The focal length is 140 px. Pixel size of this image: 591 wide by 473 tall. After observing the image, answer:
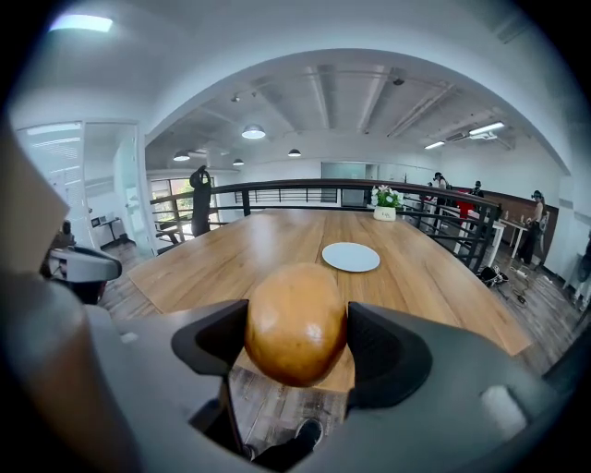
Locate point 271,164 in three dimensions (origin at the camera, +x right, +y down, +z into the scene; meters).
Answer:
(-1.212, -3.222, 6.021)

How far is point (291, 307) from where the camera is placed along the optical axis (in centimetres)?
6.9

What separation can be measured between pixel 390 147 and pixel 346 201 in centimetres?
288.1

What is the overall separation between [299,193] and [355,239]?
21.284ft

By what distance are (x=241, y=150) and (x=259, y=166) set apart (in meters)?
1.256

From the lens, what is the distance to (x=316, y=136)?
5.141 metres

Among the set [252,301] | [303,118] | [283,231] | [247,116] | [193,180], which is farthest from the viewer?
[303,118]

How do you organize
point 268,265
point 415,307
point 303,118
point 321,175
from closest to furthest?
1. point 415,307
2. point 268,265
3. point 303,118
4. point 321,175

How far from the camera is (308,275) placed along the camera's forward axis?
9.0 cm

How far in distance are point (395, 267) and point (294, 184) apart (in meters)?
0.959

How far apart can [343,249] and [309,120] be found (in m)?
5.942

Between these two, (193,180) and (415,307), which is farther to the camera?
(193,180)

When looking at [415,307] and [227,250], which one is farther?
[227,250]

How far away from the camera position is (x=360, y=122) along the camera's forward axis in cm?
406.8

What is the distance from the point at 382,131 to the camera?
4247mm

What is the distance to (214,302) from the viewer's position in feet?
0.721

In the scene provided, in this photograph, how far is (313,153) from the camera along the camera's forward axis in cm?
543.9

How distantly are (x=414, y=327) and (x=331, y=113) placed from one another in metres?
5.789

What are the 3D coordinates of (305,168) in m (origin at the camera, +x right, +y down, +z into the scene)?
(0.357, -2.891, 5.789)

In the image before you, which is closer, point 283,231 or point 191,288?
point 191,288

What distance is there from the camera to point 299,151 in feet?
17.113

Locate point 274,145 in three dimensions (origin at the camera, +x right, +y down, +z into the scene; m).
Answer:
(-1.012, -4.010, 5.630)

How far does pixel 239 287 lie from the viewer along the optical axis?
262 mm
